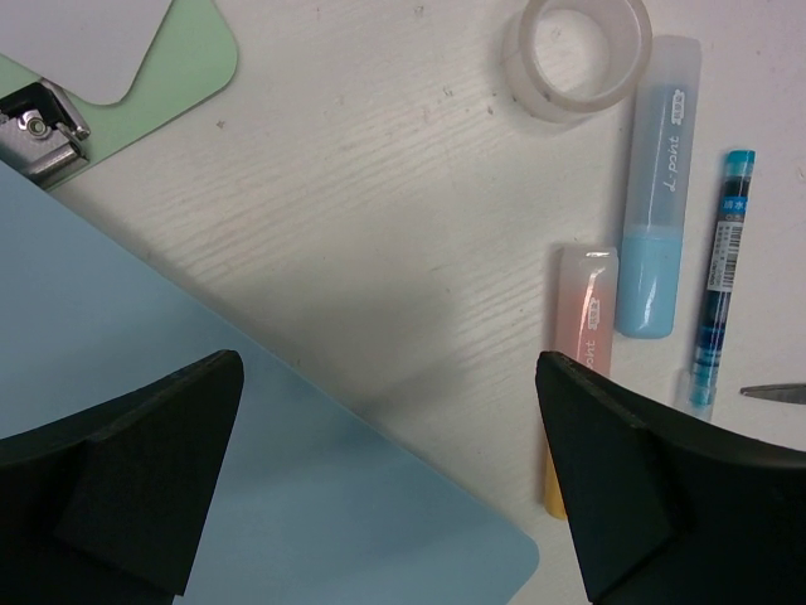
the blue highlighter at x=658, y=214 lateral offset: right by 10.5 centimeters
the tape roll at x=577, y=57 fingertip range: 14.4 centimeters
required lateral move for the light blue sheet at x=290, y=473: left
the teal pen at x=719, y=265 lateral offset from jaws: right by 14.1 centimeters
